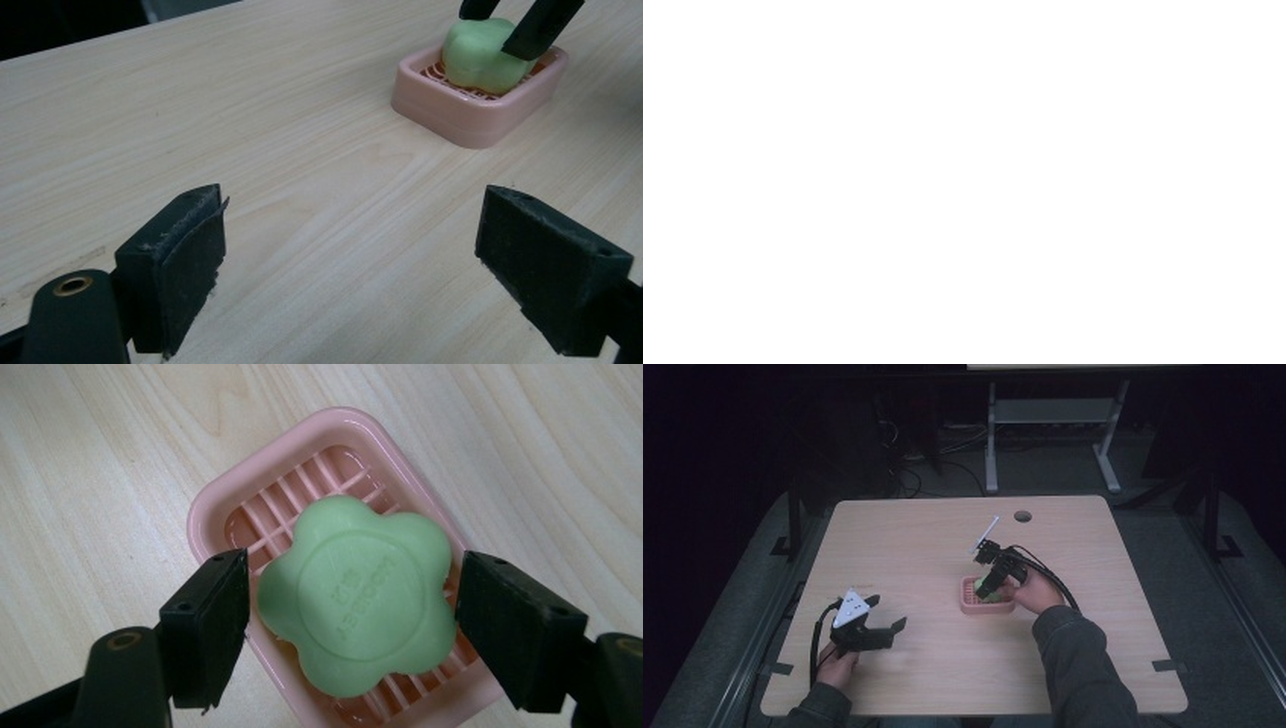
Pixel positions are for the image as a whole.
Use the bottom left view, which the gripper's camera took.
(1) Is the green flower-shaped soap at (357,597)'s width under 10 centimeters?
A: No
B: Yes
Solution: B
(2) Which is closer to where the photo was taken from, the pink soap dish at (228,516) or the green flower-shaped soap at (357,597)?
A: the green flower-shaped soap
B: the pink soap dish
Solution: A
